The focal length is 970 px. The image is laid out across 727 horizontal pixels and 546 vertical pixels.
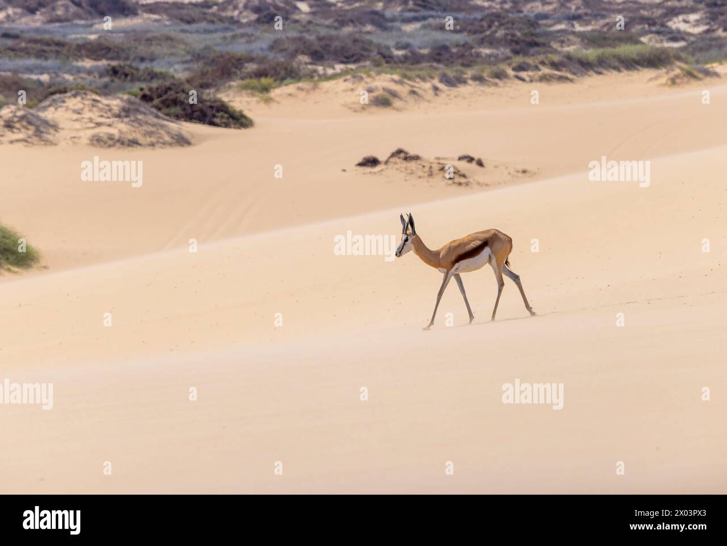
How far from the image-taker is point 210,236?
20176 mm

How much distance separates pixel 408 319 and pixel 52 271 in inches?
363

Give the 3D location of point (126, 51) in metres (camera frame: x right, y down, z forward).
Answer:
(-11.72, -10.95, 48.17)

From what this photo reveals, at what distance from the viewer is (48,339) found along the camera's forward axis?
11.4 meters

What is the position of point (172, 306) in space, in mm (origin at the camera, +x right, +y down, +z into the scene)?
(-2424, 420, 12401)

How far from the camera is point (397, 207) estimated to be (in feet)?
70.1

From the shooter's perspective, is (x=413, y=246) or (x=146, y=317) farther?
(x=146, y=317)

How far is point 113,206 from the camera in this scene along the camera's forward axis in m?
21.6

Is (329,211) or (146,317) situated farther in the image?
(329,211)

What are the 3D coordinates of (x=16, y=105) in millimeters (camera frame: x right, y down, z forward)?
(-8911, -4284, 25026)

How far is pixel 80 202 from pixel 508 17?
43.0m

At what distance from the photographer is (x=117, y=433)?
20.8 ft

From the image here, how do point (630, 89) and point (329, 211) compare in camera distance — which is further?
point (630, 89)

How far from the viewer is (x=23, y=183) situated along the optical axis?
72.4ft

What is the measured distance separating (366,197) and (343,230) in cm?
751

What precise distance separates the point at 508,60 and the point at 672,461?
38210 millimetres

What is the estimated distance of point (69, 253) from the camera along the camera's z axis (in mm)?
19007

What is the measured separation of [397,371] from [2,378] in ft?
12.7

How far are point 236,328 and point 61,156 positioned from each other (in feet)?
45.9

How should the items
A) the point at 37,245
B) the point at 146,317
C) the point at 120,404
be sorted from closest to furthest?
the point at 120,404, the point at 146,317, the point at 37,245

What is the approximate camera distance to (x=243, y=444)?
5989 mm

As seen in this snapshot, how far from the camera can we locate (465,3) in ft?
253

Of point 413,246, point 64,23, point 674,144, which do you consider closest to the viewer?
point 413,246
